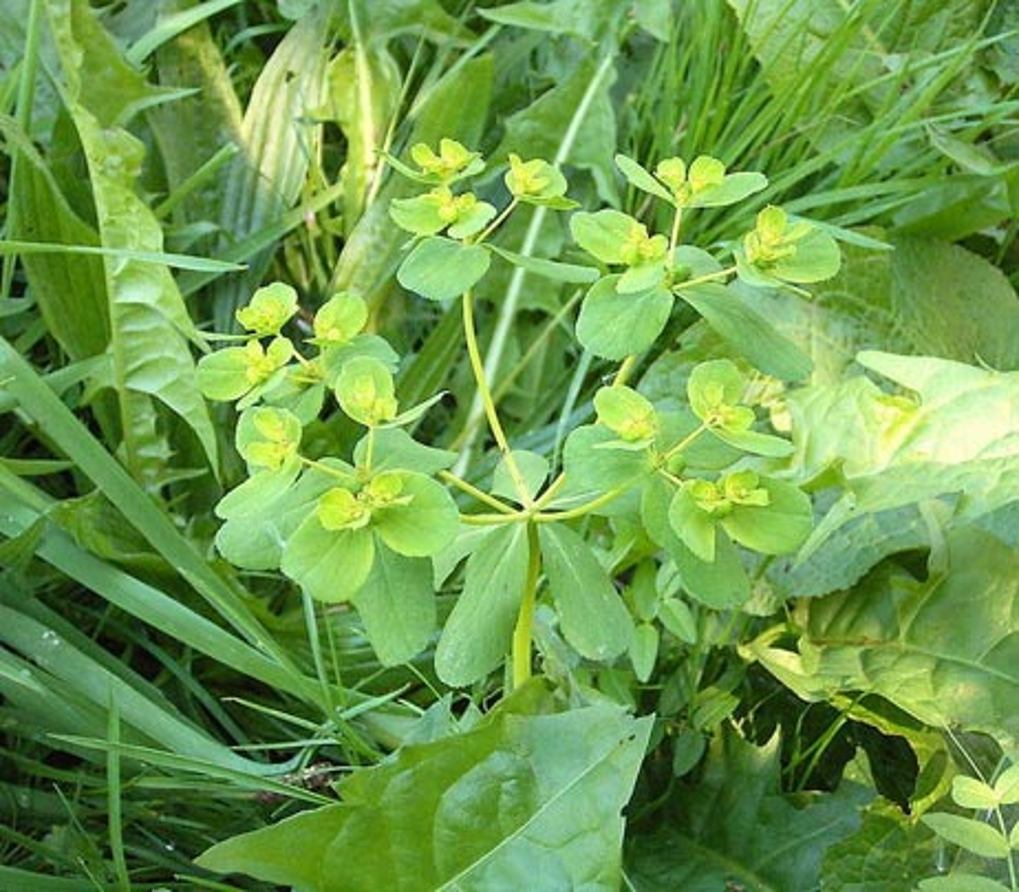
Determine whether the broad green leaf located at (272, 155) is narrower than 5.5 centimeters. Yes
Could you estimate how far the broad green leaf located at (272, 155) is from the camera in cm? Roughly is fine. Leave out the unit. 47
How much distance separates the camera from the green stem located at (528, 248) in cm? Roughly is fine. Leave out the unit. 46
